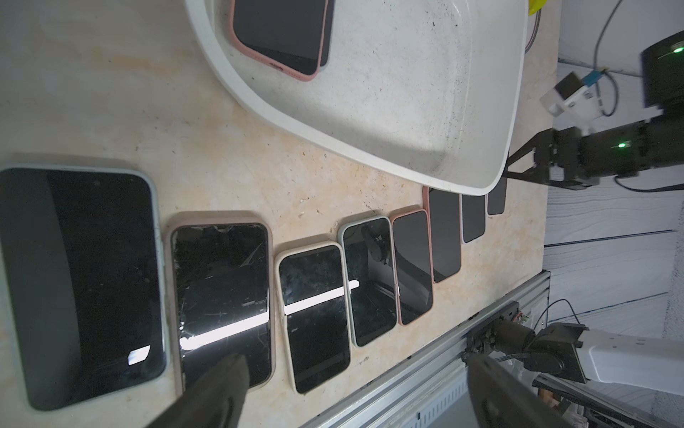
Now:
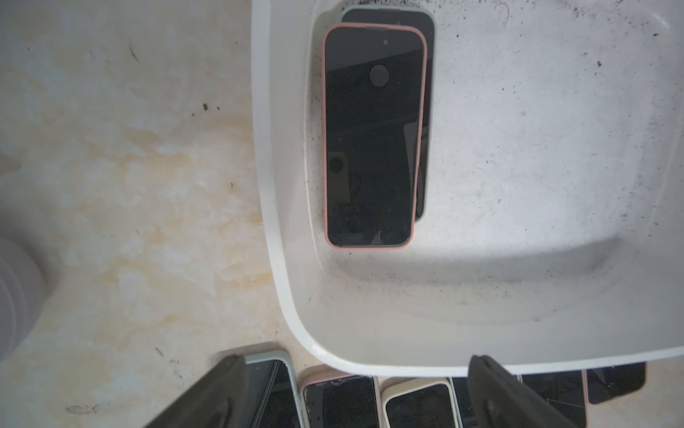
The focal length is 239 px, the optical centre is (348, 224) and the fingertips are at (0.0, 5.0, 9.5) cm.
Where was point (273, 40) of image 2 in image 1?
out of view
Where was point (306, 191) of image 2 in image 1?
out of view
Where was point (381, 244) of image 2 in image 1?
[290, 69]
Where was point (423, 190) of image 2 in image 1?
[328, 44]
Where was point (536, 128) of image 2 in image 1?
[403, 45]
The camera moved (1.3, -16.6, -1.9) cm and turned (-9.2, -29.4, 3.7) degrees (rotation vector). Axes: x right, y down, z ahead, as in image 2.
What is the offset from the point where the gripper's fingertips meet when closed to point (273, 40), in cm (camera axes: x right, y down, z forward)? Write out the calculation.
Match in image 1: out of view, so can't triangulate
Depth by eye ≈ 11.4 cm
Right of the camera ≈ -3.6 cm
Down from the camera ≈ -8.2 cm
Offset = (right, down, depth) - fingertips = (-3.6, -8.2, 11.4) - (0.0, 5.0, 9.5) = (-3.6, -13.2, 1.9) cm
Between the fingers? no
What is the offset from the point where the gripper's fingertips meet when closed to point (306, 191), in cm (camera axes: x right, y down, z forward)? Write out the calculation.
Match in image 1: out of view, so can't triangulate
Depth by eye ≈ 19.1 cm
Right of the camera = (x - centre x) · depth / focal length = (306 - 348) · 19.1 / 239 = -3.4 cm
Down from the camera = (y - centre y) · depth / focal length = (191 - 224) · 19.1 / 239 = -2.6 cm
Offset = (right, down, depth) - fingertips = (-3.4, -2.6, 19.1) - (0.0, 5.0, 9.5) = (-3.4, -7.6, 9.6) cm
Between the fingers? no
